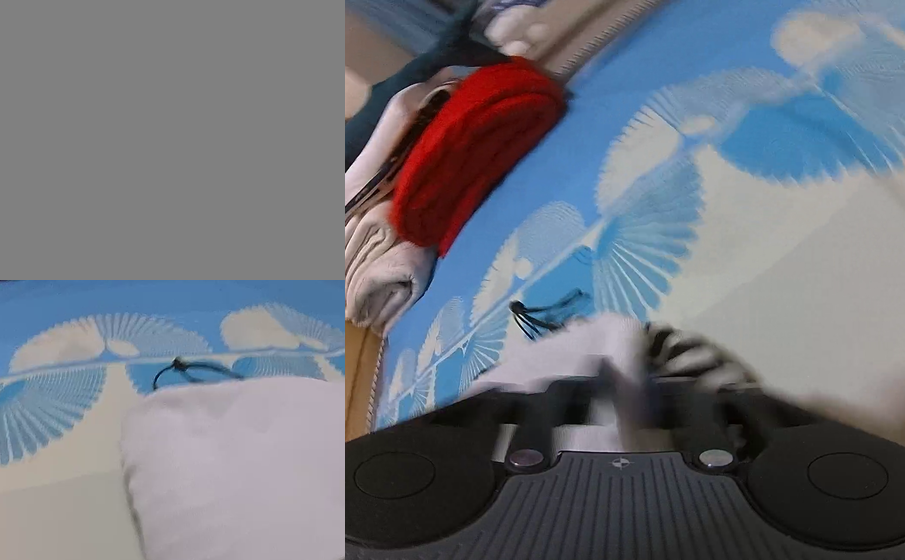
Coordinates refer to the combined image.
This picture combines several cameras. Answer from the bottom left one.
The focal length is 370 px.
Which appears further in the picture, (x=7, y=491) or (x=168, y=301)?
(x=168, y=301)

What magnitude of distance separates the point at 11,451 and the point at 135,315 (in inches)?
12.69

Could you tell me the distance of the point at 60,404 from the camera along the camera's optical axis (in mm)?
395

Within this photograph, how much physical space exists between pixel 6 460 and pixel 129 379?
174mm

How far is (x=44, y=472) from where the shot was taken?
1.045 feet

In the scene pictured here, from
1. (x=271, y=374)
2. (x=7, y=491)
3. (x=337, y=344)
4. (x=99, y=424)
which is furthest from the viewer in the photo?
(x=337, y=344)

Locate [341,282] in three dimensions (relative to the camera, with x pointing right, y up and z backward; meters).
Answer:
(0.440, 0.396, -0.867)

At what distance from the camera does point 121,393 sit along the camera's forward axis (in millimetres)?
413

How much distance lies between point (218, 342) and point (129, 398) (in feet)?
0.608

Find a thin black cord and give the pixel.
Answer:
(179, 365)

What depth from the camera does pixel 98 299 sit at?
0.621 metres

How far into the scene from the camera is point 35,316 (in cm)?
56.7

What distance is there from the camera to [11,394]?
40.8 cm

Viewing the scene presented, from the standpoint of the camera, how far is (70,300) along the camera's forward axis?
616mm

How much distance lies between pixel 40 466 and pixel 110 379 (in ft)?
0.493

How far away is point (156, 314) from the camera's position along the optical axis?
58.2cm

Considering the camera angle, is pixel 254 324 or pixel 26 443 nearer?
pixel 26 443

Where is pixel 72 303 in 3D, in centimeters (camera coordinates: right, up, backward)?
(-17.6, 21.0, -60.6)
